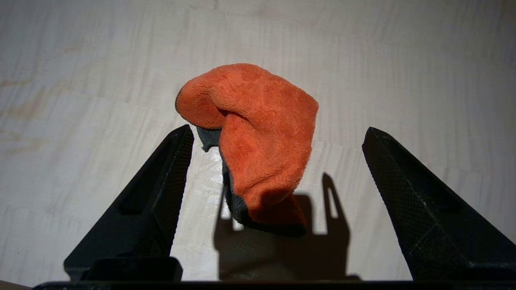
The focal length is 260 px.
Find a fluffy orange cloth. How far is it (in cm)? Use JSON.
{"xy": [239, 101], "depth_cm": 22.8}
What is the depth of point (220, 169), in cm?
27.3
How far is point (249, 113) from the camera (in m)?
0.224
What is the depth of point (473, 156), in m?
0.270
